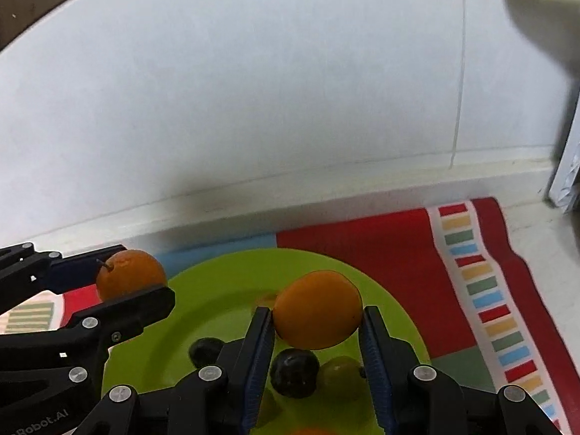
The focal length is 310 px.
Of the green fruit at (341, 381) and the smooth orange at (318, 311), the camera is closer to the smooth orange.
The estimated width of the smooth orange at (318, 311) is 34 millimetres.
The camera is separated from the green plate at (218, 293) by 217 millimetres.
